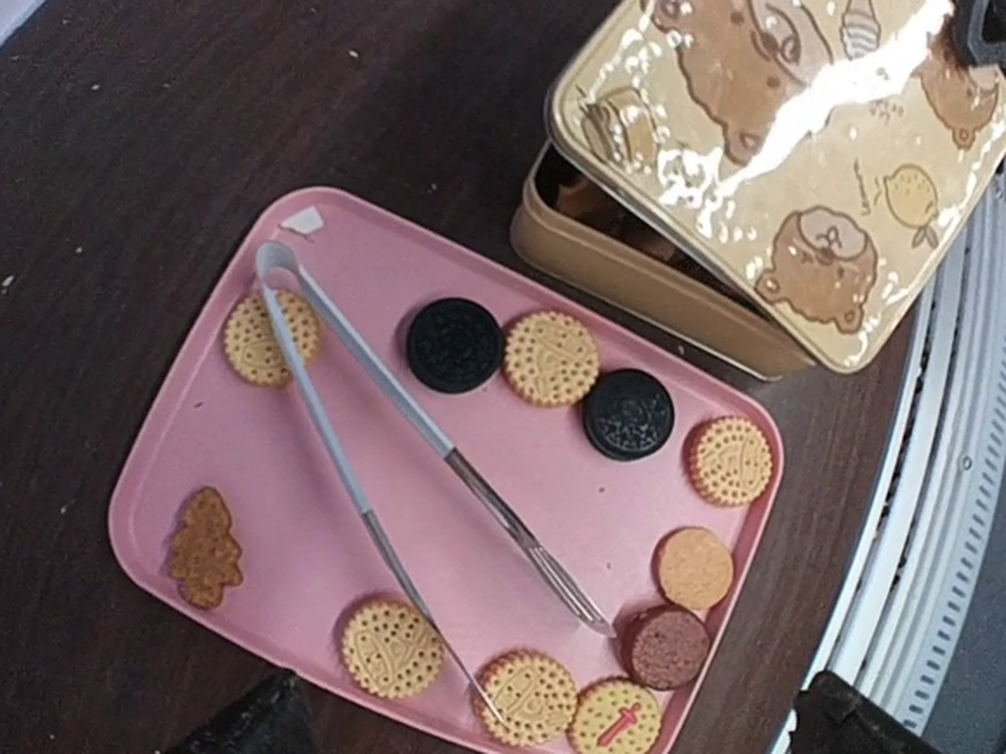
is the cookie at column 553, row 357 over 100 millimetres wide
no
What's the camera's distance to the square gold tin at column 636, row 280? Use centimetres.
27.3
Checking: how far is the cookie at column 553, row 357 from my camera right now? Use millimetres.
284
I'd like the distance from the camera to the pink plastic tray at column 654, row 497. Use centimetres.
29.5
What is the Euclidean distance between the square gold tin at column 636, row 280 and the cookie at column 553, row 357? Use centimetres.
5.5
